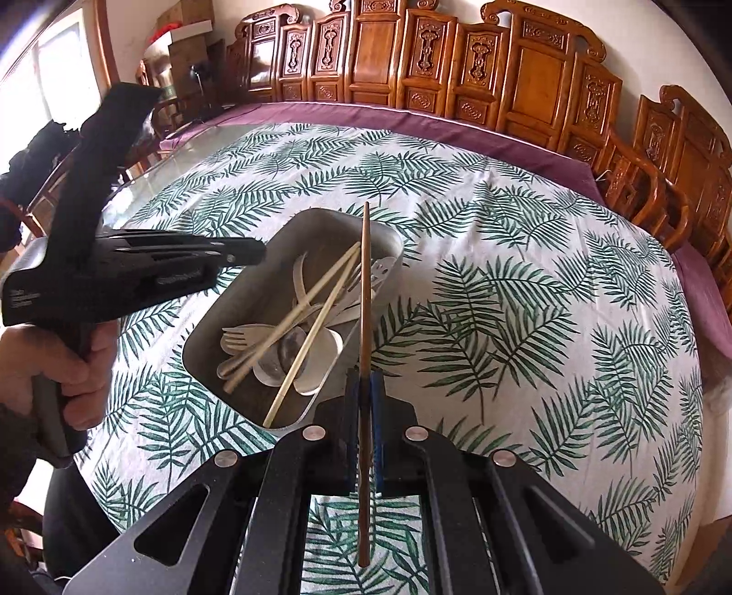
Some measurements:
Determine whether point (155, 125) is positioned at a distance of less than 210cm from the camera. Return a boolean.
True

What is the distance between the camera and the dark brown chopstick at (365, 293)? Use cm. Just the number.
14.9

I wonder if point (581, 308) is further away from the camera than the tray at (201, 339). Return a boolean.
True

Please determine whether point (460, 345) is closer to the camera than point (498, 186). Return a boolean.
True

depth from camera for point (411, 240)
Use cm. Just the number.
33.1

